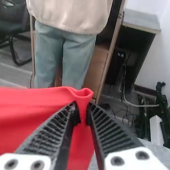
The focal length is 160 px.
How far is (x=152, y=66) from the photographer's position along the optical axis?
1.466 meters

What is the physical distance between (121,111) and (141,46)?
1.953 ft

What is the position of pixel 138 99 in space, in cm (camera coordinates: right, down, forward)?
(53.8, 14.5, 160.2)

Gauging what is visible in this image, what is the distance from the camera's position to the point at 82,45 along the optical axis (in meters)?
0.806

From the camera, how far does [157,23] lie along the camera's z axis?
48.25 inches

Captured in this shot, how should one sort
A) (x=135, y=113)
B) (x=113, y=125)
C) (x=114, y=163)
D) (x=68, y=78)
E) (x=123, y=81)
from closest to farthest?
(x=114, y=163), (x=113, y=125), (x=68, y=78), (x=135, y=113), (x=123, y=81)

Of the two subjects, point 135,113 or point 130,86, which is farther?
point 130,86

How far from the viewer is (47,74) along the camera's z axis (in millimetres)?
940

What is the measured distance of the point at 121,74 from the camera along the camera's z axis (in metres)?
1.639

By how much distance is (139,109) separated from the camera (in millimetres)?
1474

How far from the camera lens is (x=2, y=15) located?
1564 mm

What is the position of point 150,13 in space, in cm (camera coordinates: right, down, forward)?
(54.5, -58.9, 130.9)

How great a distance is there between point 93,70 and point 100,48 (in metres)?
0.163

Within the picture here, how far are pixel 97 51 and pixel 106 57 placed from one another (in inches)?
2.64

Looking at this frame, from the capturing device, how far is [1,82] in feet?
4.833

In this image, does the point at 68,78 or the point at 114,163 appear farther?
the point at 68,78

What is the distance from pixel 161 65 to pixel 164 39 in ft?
0.739

